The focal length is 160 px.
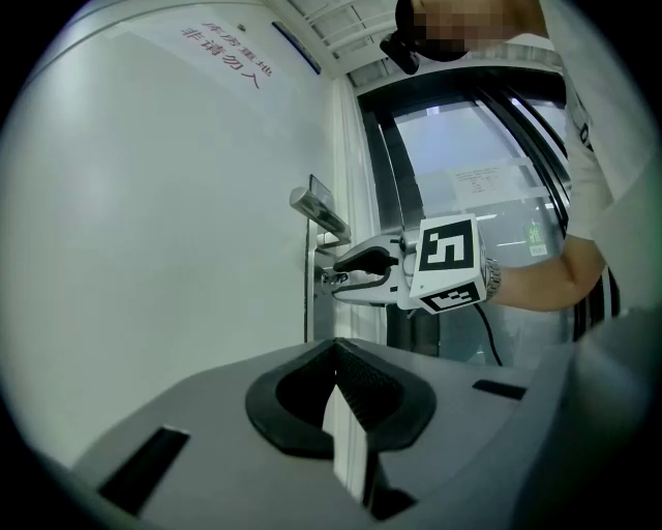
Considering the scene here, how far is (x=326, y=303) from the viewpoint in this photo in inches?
10.23

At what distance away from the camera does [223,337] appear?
122mm

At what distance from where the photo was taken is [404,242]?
0.169 meters

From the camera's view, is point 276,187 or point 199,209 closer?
point 199,209

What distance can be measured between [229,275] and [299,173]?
20.8 centimetres

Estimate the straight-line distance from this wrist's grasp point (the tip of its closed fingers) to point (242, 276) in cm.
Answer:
11.6

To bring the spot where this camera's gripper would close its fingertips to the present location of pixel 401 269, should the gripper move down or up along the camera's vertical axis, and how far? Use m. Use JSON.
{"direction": "up", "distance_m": 0.046}

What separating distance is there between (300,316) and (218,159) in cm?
22.1

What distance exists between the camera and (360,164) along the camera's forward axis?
0.416 metres

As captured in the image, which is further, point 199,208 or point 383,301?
point 383,301

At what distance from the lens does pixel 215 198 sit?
0.424 feet

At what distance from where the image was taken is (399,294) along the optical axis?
171 millimetres

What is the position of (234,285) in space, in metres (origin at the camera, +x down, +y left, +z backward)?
(0.022, 0.098, -0.141)

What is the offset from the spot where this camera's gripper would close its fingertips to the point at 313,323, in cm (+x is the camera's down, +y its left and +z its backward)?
(3.8, 3.5, -11.9)

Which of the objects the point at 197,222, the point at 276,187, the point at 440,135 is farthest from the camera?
the point at 440,135

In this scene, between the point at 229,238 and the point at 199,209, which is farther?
the point at 229,238

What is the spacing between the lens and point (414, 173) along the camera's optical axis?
2.222ft

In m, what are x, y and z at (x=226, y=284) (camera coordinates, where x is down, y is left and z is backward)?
(0.020, 0.102, -0.134)

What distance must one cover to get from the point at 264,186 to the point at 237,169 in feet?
0.135

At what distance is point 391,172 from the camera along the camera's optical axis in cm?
66.7

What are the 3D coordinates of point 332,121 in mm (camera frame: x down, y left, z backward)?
(-464, -2, -407)

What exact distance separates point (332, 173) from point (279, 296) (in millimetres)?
319

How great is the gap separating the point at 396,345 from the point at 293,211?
52.8cm

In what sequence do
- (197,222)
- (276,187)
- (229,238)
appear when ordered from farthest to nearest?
(276,187) > (229,238) > (197,222)

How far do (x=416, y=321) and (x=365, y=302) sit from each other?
501 mm

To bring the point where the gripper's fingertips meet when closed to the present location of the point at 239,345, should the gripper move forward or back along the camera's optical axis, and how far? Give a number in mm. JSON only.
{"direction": "forward", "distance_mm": 24}

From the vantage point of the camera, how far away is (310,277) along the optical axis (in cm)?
23.9
